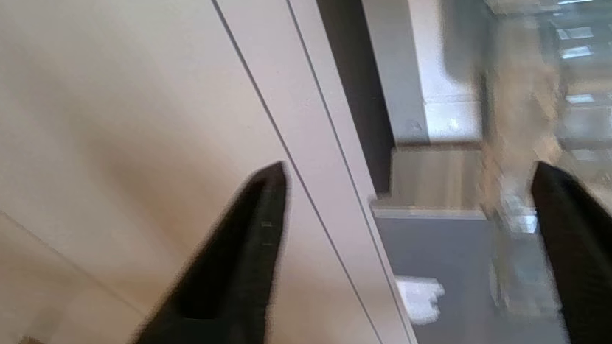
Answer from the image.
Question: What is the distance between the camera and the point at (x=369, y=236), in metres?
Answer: about 0.538 m

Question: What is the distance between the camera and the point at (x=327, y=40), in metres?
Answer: about 0.350 m

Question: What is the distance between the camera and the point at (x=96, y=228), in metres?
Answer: about 0.661 m

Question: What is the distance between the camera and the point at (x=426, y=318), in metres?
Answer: about 0.467 m

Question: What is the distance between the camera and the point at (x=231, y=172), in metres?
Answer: about 0.499 m

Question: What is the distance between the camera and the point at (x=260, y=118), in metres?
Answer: about 0.428 m

